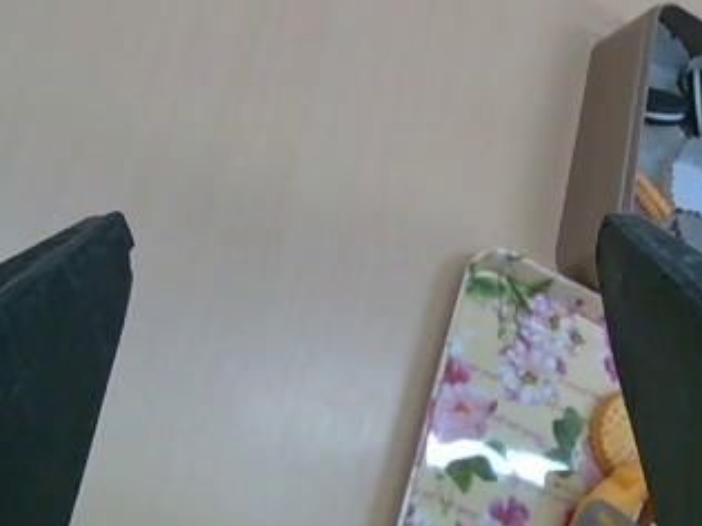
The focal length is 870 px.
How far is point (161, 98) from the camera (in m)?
0.415
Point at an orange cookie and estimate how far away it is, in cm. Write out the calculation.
Location: (609, 433)
Endpoints: (601, 399), (618, 464)
Span in pixels = sqrt((618 - 601)**2 + (464 - 399)**2) = 67 px
Real span ~ 3.3 cm
Distance from the camera = focal length * real span / span in pixels = 870 * 3.3 / 67 = 42.9 cm
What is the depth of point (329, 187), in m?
0.442
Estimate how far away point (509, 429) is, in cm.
43.7
